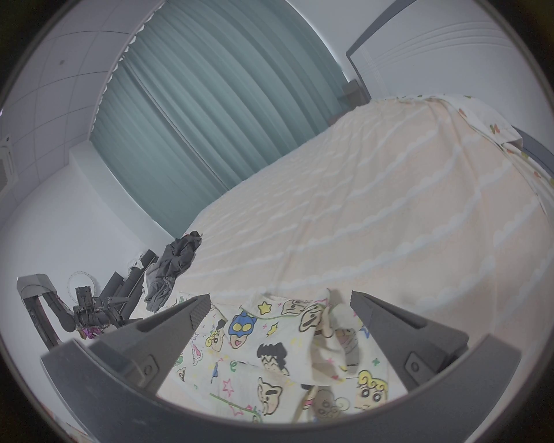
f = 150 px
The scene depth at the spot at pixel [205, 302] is 8 cm.
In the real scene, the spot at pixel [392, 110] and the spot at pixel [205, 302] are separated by 57 cm, point to point.
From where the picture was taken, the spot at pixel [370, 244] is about 20 cm away.
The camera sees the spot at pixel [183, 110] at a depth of 122 cm.
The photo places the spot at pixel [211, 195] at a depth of 185 cm.
